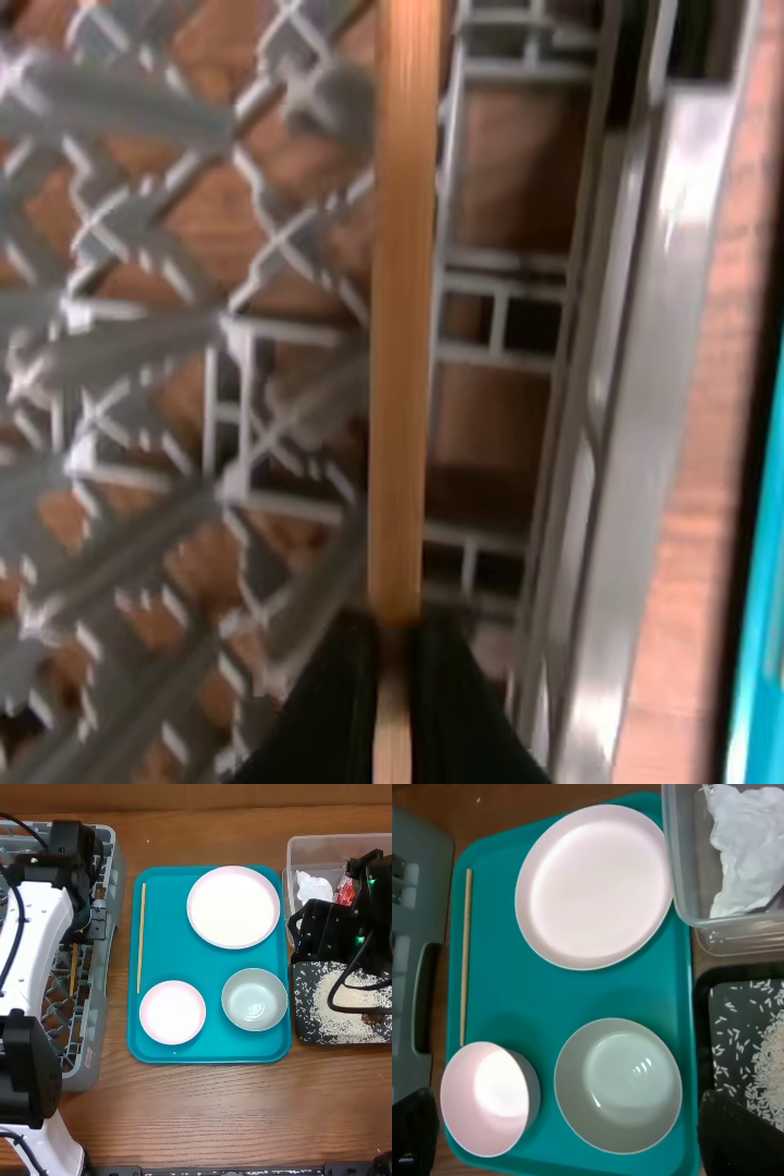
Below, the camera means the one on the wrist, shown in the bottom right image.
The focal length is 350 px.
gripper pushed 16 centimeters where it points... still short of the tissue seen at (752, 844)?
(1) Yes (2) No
1
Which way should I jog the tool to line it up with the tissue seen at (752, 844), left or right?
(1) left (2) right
2
